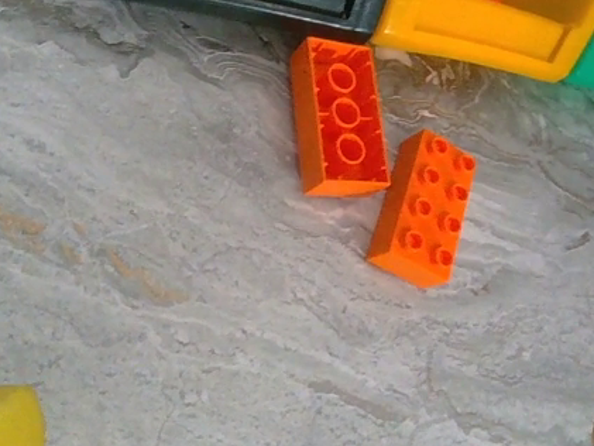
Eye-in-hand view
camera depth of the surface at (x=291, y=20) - 8.6 in
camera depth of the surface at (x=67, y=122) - 7.9 in
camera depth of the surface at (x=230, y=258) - 8.5 in
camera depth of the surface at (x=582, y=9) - 10.5 in
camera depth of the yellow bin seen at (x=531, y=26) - 10.2 in
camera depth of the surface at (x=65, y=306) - 7.3 in
